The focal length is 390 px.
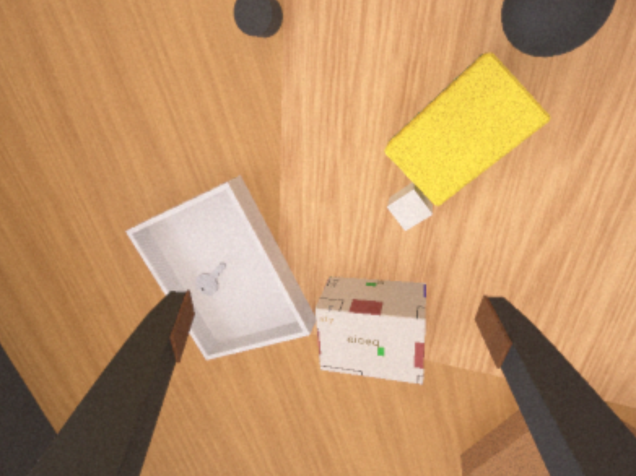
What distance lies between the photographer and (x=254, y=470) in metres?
0.531

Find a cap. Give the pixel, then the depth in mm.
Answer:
(257,13), 275 mm

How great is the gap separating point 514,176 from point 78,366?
1.929 ft

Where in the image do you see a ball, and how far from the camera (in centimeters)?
[560, 0], 20.6 centimeters

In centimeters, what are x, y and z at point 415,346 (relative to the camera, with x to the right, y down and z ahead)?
(7.7, 8.6, 31.7)

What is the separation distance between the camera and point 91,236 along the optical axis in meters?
0.436

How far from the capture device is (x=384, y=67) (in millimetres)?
291

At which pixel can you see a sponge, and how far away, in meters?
[466, 129], 0.264 meters

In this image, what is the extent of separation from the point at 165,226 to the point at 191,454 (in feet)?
1.162

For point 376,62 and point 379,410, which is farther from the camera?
point 379,410

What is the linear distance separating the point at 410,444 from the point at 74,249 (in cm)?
44.5

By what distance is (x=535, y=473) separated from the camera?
0.373 meters

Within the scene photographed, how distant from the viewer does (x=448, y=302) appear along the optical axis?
0.357 meters

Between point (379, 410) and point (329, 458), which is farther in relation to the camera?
point (329, 458)

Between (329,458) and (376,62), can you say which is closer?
(376,62)

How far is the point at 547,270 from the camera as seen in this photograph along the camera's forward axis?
0.323 meters

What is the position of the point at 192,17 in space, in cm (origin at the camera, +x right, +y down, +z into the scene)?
(-10.3, -18.1, 31.1)

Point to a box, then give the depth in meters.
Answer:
(373,328), 0.321 meters

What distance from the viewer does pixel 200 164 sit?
1.194ft

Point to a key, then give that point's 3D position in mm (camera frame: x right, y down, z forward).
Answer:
[209,280], at (-115, 44, 408)

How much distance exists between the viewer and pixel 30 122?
1.294ft

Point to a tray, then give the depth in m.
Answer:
(244, 275), 0.398 m

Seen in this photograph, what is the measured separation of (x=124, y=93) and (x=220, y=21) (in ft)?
0.390
